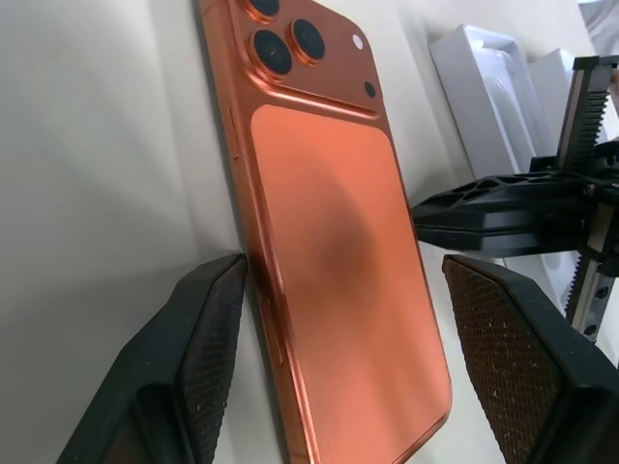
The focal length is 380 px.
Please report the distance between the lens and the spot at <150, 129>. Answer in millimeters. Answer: 98 millimeters from the camera.
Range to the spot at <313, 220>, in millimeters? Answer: 109 millimeters from the camera.
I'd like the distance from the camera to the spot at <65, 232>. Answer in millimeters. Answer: The spot at <65, 232> sits about 81 millimeters away.
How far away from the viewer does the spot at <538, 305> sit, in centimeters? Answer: About 6.9 centimeters.
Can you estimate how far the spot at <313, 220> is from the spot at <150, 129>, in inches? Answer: Around 2.0 inches.
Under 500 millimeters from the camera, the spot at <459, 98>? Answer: yes
